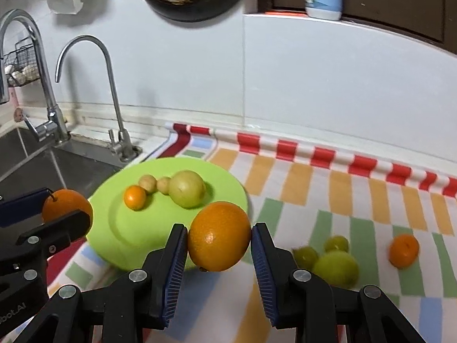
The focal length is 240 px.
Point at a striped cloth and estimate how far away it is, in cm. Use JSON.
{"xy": [353, 193], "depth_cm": 33.8}
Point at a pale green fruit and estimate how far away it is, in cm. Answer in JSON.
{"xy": [187, 194], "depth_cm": 30.1}
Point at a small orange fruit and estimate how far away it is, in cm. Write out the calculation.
Position in the image: (135, 197)
Opposite edges: (130, 209), (140, 186)
Size in pixels = sqrt((140 - 130)**2 + (209 - 186)**2) = 25 px
True size ~ 3.4 cm
Depth = focal length * true size / size in pixels = 240 * 3.4 / 25 = 32.6 cm
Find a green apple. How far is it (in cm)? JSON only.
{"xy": [336, 268], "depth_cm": 19.1}
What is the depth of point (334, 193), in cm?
34.1
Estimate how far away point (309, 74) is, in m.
0.351
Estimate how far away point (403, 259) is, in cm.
20.4
